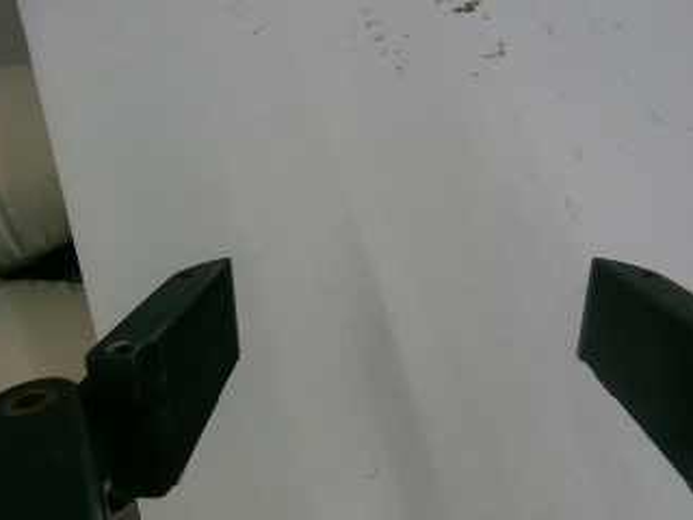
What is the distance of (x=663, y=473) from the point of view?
0.199 m

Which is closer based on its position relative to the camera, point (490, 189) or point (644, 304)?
point (644, 304)

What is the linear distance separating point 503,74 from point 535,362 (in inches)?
5.97

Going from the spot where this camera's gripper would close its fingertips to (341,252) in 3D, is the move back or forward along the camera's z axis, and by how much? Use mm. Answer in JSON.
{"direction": "forward", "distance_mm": 116}

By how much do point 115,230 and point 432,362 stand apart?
16.5 centimetres

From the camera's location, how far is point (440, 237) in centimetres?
22.8

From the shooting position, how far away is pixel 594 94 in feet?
0.805

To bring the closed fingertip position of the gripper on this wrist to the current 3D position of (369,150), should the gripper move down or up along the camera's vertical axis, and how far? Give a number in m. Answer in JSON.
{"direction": "up", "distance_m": 0.062}

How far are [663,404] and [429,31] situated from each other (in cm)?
23.4

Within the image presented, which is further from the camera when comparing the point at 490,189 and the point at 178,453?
the point at 490,189

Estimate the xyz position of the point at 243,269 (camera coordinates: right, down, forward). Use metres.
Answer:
(-0.049, 0.005, 0.227)

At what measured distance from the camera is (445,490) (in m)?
0.200

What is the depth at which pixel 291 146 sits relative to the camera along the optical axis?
0.243 m

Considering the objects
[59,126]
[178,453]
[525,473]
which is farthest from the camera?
[59,126]

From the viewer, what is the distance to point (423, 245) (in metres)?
0.228

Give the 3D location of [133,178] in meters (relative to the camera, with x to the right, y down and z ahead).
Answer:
(-0.107, -0.041, 0.241)

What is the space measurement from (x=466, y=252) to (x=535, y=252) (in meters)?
0.034

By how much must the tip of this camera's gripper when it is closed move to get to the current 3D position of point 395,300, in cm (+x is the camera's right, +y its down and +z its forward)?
(1.0, 1.2, 10.9)

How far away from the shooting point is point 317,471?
0.670 feet

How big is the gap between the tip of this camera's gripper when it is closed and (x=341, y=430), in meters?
0.119

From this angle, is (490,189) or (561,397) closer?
(561,397)

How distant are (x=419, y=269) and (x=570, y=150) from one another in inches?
4.03

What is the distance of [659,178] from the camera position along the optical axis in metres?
0.233

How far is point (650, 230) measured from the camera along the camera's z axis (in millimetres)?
226

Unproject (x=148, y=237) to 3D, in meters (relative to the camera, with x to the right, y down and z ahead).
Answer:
(-0.096, -0.011, 0.233)

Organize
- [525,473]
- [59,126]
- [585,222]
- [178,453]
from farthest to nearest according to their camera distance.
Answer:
[59,126], [585,222], [525,473], [178,453]

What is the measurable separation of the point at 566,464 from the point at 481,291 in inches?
3.29
